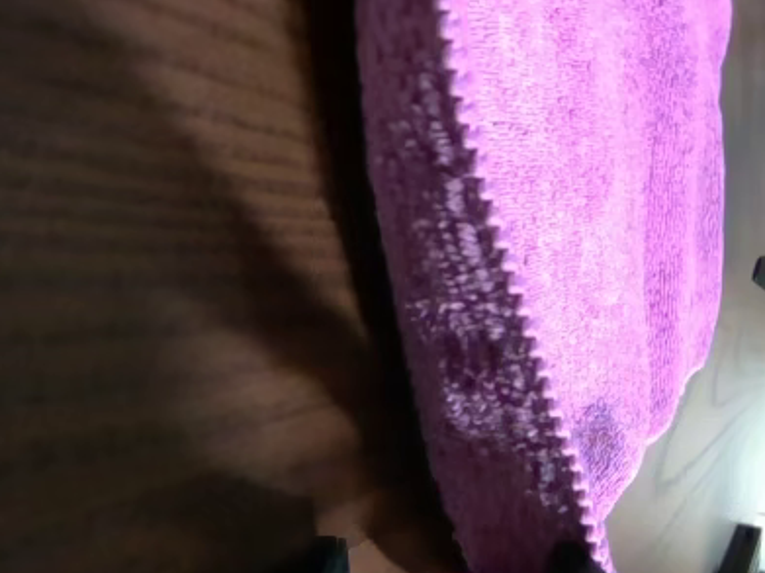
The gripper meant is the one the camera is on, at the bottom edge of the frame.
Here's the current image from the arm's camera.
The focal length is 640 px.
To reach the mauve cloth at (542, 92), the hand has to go right.
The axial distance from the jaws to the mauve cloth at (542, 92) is 8 centimeters.
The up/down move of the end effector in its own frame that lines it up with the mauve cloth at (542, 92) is 6 centimeters up.
